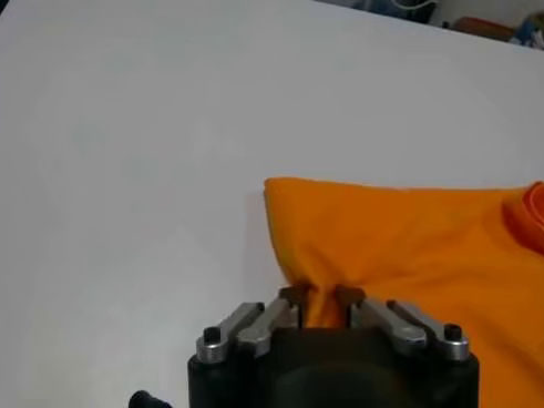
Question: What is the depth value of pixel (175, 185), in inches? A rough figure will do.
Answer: Depth: 10 inches.

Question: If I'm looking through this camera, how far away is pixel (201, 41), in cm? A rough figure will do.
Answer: About 39 centimetres from the camera.

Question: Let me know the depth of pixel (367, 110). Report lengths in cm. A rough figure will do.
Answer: Maybe 38 centimetres.

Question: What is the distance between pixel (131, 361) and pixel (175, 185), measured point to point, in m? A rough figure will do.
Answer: They're about 0.12 metres apart.

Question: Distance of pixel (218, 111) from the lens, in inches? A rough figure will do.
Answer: The depth is 13 inches.

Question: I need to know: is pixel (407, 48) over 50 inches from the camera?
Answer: No.

